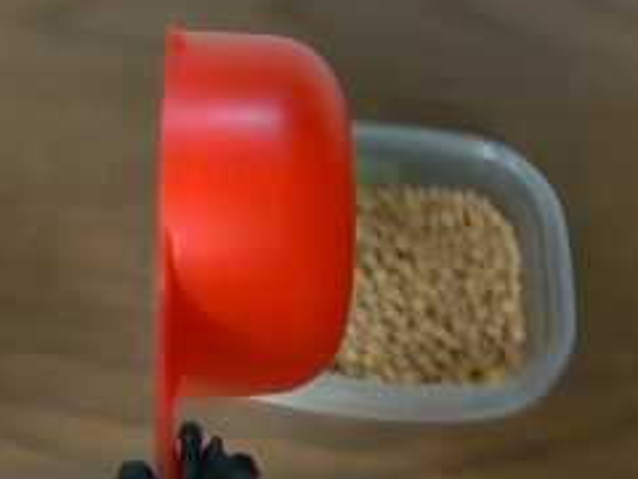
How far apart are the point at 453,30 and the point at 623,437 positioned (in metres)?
0.228

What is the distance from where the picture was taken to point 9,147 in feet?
1.410

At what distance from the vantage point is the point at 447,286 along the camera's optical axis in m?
0.381

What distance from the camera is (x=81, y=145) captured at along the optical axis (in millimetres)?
436

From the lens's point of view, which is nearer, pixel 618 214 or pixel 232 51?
pixel 232 51

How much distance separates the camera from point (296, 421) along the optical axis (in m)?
0.392

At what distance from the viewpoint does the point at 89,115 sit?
444 millimetres

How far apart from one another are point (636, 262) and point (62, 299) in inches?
10.88

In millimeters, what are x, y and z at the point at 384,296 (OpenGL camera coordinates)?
(25, -24, -374)

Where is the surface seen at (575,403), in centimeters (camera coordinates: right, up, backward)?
(11.1, -7.3, -41.4)

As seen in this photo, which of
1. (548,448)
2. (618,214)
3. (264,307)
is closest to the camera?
(264,307)

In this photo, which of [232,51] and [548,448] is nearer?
[232,51]

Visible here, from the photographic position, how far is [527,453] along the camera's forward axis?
40.1 centimetres

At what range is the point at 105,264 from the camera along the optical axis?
410mm

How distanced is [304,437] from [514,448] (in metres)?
0.092

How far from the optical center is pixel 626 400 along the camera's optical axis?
41.8 cm

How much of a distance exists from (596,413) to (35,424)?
25.1 centimetres

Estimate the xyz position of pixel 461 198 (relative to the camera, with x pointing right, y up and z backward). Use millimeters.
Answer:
(59, 18, -395)

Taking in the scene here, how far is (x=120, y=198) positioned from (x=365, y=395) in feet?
0.556

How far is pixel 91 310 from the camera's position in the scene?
400mm

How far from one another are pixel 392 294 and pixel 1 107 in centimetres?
22.8

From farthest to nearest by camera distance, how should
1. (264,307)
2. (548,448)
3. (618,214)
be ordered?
(618,214), (548,448), (264,307)
